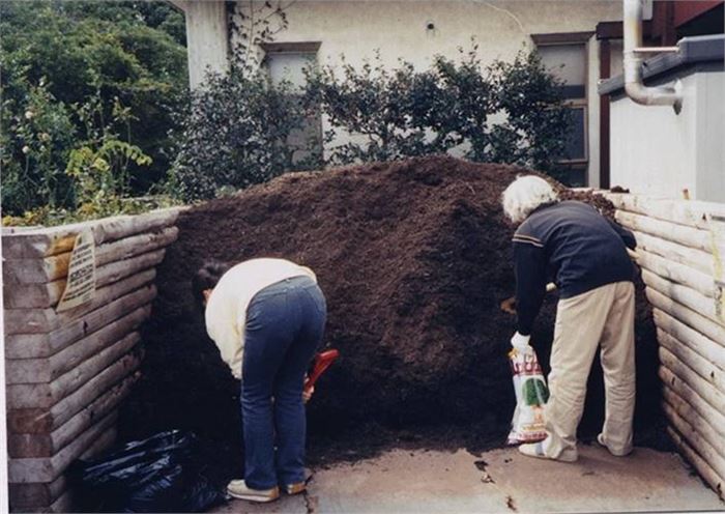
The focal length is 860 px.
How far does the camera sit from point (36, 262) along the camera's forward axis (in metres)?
3.88

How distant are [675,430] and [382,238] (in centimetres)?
238

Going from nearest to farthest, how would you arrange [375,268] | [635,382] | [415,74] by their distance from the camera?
[635,382] < [375,268] < [415,74]

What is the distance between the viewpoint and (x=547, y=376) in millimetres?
5375

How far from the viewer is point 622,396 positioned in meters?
4.81

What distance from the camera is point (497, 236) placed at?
5945mm

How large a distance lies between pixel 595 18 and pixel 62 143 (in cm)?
600

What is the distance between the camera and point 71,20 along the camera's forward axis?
45.3 ft

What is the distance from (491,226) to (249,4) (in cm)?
540

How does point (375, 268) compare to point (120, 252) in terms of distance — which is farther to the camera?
point (375, 268)

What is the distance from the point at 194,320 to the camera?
565 cm

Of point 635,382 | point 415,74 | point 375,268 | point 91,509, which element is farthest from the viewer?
point 415,74

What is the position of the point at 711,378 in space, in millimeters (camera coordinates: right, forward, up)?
(1690, 4168, -590)

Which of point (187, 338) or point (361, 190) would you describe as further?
point (361, 190)

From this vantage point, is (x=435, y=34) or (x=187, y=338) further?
(x=435, y=34)

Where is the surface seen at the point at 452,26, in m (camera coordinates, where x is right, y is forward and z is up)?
(1.02, 9.75, 2.61)

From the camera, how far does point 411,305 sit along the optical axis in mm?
5609

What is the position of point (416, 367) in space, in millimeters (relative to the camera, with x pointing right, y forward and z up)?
(334, 5281, -678)

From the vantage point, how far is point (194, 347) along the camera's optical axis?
5.47m

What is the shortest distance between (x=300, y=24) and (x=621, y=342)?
21.3ft

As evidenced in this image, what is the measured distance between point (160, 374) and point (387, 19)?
5.83 meters

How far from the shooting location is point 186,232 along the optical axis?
20.9 ft

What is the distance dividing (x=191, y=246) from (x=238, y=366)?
85.7 inches
